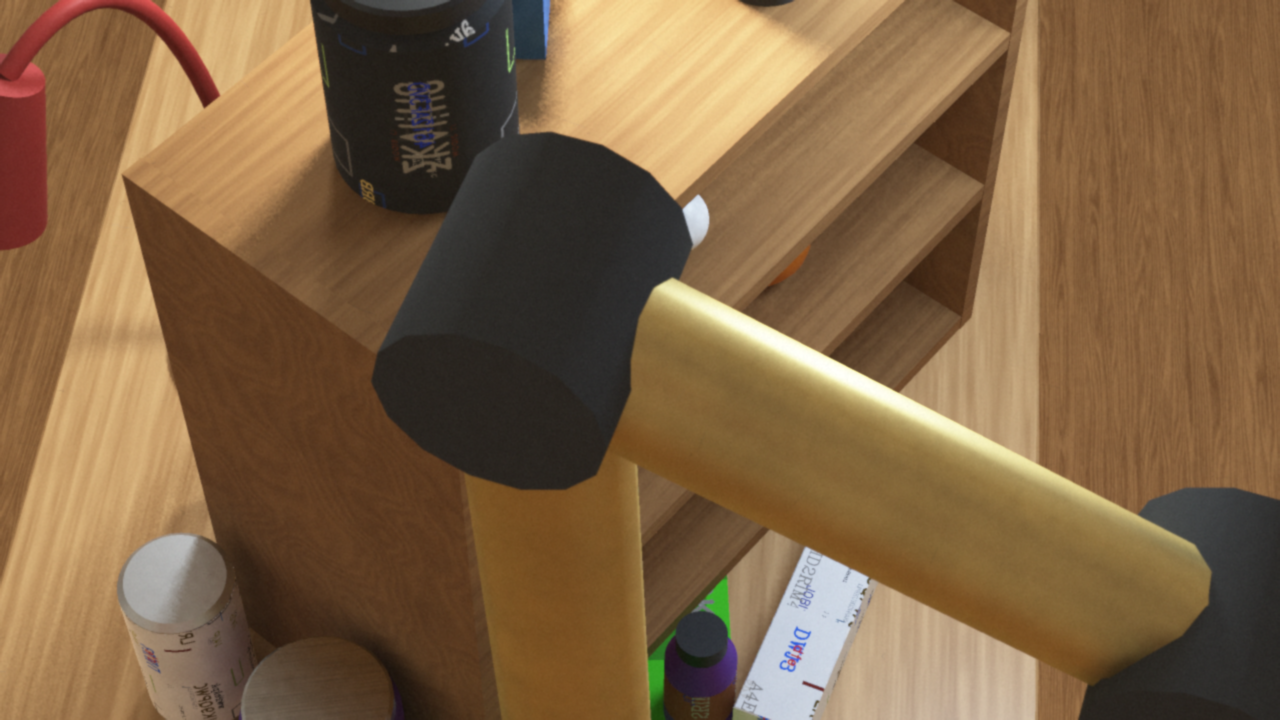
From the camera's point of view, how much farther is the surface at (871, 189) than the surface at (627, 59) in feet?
Depth difference is 1.0 ft.

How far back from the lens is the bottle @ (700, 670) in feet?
Approximately 4.7 ft.

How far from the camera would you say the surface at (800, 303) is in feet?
The depth is 4.9 ft.

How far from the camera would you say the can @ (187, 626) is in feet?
That's 4.6 ft.

